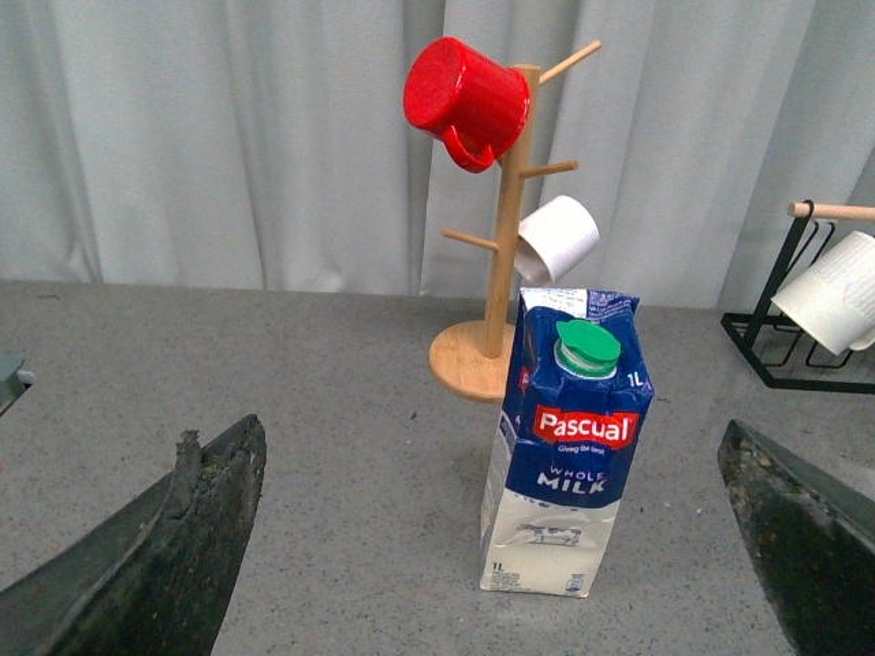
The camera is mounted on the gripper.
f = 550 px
1. Nudge the cup a little leftward in the picture: are the red mug and the cup then closer together or further apart?
closer together
2. To put the red mug on the opposite side of the cup in the camera's view, should it be moved left or right?
right
